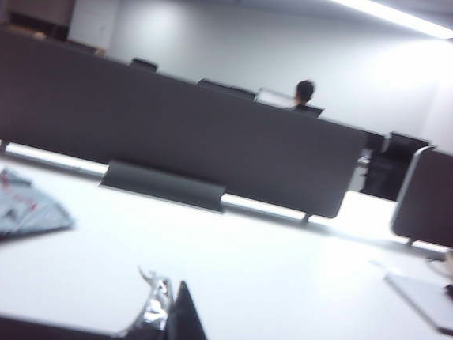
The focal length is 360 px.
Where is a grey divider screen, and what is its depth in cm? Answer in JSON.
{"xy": [160, 130], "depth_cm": 109.8}
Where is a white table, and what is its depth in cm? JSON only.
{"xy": [263, 270], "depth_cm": 80.5}
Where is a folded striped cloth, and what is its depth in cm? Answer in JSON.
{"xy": [2, 205], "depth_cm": 69.1}
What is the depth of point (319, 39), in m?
5.181
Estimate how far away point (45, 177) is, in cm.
99.5
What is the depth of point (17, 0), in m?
6.138
